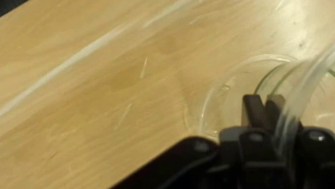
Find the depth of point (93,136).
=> 316 mm
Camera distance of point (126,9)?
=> 321 mm
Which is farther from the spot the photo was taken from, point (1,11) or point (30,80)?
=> Point (1,11)
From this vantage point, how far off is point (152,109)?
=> 323 mm
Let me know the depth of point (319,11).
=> 346 mm
